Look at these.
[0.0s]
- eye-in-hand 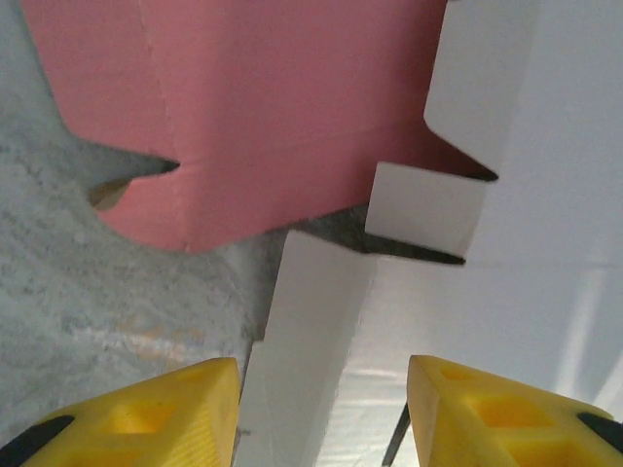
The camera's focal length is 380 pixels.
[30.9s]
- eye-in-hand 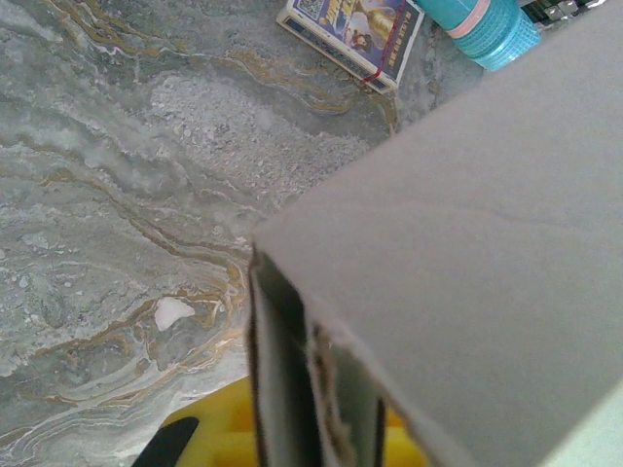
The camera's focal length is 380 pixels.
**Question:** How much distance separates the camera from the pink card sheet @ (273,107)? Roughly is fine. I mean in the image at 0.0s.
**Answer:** 0.12 m

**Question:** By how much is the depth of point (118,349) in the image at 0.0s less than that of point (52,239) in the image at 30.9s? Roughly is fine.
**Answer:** 0.07 m

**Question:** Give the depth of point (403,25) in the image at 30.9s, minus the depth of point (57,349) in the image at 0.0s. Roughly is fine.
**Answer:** 0.14 m

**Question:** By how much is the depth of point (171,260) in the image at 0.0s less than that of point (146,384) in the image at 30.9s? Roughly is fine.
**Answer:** 0.10 m

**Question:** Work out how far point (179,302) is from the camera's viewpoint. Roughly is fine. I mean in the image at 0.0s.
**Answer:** 0.12 m

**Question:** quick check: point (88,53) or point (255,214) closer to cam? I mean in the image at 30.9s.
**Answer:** point (88,53)

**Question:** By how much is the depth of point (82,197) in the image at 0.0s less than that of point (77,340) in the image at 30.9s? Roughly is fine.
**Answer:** 0.09 m

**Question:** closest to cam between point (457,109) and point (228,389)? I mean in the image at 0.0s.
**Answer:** point (228,389)

